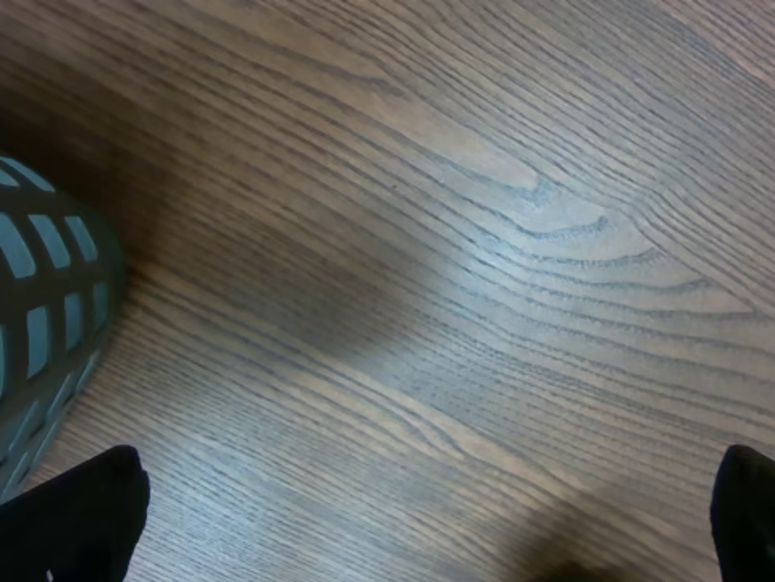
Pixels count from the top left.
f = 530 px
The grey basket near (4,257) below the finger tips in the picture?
no

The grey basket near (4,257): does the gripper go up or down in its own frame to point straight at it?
up

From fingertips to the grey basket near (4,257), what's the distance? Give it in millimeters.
roughly 114 mm

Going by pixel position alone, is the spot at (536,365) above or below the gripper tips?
above

